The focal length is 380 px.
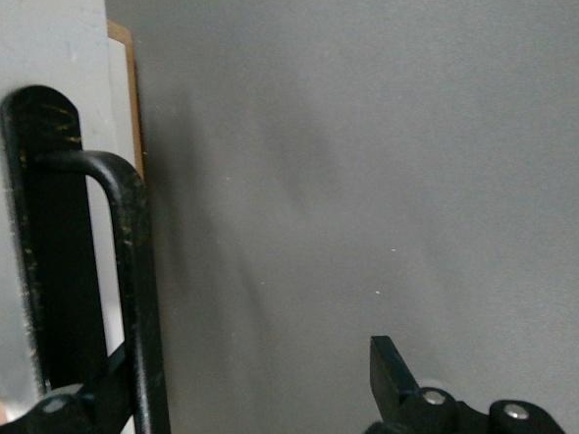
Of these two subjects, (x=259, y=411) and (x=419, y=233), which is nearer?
(x=419, y=233)

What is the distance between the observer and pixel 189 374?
1.034ft

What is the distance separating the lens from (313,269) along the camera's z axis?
273mm

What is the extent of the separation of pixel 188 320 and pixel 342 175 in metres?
0.17

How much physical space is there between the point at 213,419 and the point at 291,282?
144 millimetres

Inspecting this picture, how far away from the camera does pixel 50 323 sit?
0.14 m

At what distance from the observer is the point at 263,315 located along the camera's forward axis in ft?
0.95

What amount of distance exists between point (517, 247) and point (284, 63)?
0.19 m

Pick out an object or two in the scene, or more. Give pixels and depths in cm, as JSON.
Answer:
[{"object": "black bar handle", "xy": [133, 302], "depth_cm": 11.8}]

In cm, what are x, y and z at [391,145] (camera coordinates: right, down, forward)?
(6.6, -4.6, 24.7)

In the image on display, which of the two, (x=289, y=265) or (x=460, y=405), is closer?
(x=460, y=405)

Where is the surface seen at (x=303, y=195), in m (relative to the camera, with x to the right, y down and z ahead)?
(0.010, -0.015, 0.266)

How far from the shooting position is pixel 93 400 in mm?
112

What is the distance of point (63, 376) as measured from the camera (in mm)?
141

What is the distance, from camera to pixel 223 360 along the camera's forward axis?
0.30 metres

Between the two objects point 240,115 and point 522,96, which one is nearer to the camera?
point 522,96

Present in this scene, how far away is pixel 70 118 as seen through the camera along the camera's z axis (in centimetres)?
14.5

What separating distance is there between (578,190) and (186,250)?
10.41 inches
